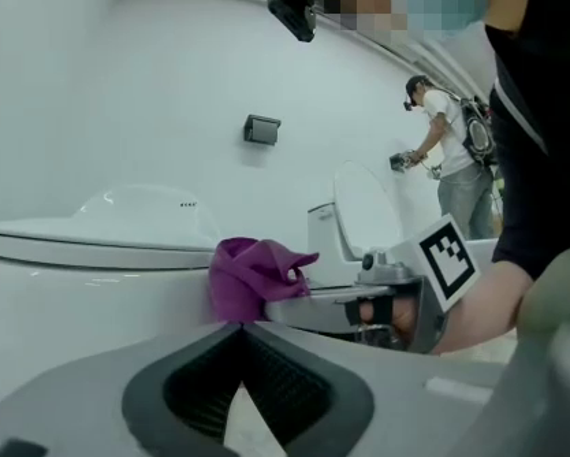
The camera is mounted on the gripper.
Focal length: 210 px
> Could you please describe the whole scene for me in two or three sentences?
This is a wide-angle view of a white-walled space containing white toilets, with dark gripper jaws in the foreground. Someone close by on the right has a hand in a gripper device bearing a black-and-white square marker, next to a crumpled purple cloth. In the background, another person wearing a cap, a white T-shirt and a backpack is standing and holding a device.
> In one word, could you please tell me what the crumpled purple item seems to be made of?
Fabric
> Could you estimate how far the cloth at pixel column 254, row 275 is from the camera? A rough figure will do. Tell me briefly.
The z-distance from the camera to the cloth at pixel column 254, row 275 is 0.17 m.
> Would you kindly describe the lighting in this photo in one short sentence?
The scene is brightly and fairly evenly lit.
